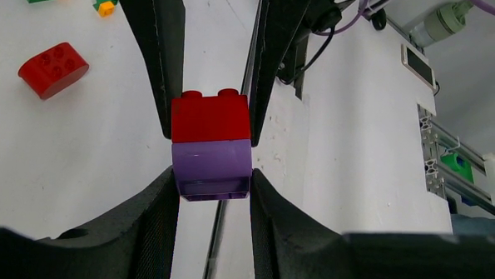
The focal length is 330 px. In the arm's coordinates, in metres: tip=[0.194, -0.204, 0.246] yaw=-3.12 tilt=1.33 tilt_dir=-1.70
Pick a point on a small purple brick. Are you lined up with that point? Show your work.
Small purple brick: pixel (213, 170)
Going straight down, the gripper lands at: (214, 173)
Error right in the image ≈ -0.010 m
Error up in the image ≈ -0.005 m
Image right, in the arm's axes = (cos(yaw), sin(yaw)) = (cos(-3.12), sin(-3.12)) = (-1.000, -0.022)
Image up, in the arm's axes = (-sin(yaw), cos(yaw)) = (0.022, -1.000)
Move = error right × image right + error up × image up = -0.010 × (-1.000, -0.022) + (-0.005) × (0.022, -1.000) = (0.010, 0.005) m
Target = tip + move = (0.194, -0.204) + (0.010, 0.005) = (0.204, -0.199) m
Length of the move = √(0.010² + 0.005²) = 0.011 m
Lined up (within 0.02 m)? 0.011 < 0.02, so yes
